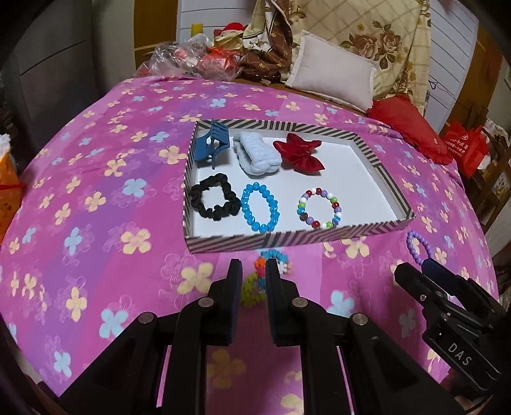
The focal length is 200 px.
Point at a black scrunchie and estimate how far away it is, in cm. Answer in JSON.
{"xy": [231, 206], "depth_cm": 22.9}
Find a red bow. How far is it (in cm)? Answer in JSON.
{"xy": [297, 150], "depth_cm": 29.6}
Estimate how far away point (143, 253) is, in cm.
19.3
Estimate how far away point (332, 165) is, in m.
0.33
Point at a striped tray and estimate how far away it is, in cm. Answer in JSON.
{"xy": [236, 242], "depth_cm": 19.0}
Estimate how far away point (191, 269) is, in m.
0.19
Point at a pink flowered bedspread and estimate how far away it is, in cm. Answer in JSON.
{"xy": [95, 252], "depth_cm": 17.9}
